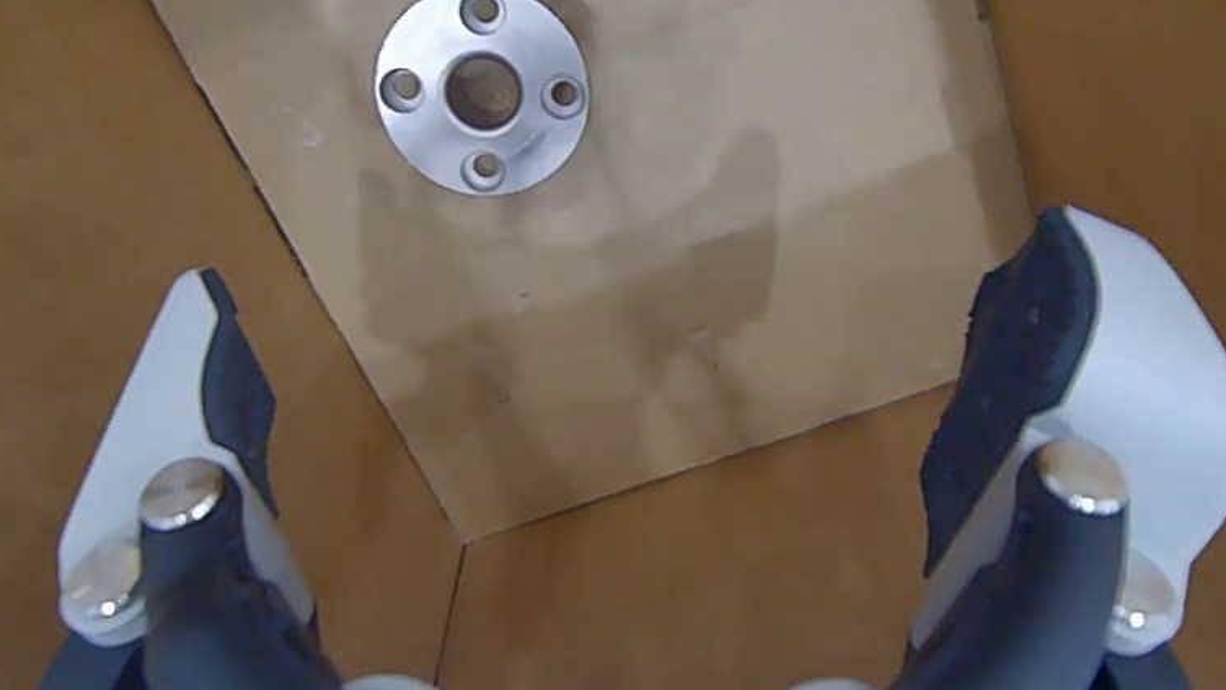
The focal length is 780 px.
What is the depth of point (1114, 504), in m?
0.073
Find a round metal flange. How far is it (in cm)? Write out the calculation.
Position in the image: (476, 82)
Endpoints: (412, 5), (551, 171)
Span in pixels = sqrt((551 - 412)**2 + (171 - 5)**2) = 217 px
Actual span ~ 5.5 cm
Distance = focal length * actual span / span in pixels = 780 * 5.5 / 217 = 19.8 cm
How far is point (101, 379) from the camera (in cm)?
15.4
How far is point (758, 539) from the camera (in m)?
0.236
